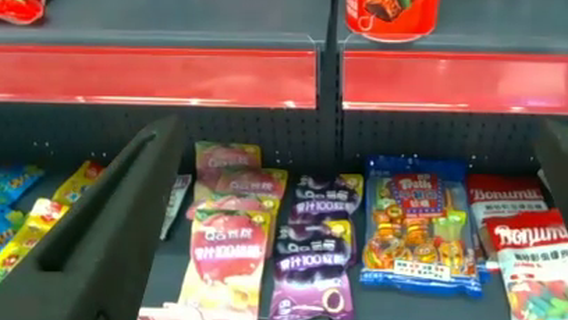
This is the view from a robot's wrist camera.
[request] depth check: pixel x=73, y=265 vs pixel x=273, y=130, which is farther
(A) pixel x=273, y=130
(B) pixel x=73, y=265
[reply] A
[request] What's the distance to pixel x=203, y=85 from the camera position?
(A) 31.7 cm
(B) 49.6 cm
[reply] A
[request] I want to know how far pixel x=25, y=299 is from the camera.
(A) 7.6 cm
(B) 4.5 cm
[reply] A
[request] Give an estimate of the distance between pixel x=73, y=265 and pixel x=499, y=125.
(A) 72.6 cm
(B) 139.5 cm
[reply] A
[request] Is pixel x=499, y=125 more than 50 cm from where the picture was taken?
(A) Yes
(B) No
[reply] A
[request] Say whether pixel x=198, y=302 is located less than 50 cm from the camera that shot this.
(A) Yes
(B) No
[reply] B
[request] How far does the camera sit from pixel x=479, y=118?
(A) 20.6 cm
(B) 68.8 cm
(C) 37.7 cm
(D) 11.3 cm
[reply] B
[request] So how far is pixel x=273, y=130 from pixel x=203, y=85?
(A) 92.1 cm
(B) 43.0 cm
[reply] B
